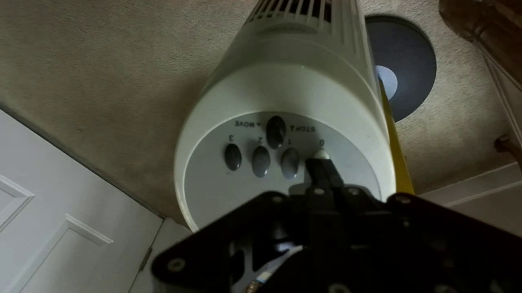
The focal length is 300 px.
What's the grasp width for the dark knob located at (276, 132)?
1.1 cm
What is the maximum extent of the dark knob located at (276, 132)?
1.8 cm
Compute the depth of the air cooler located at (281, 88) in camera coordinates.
15.8 cm
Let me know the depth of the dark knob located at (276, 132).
16.2 cm
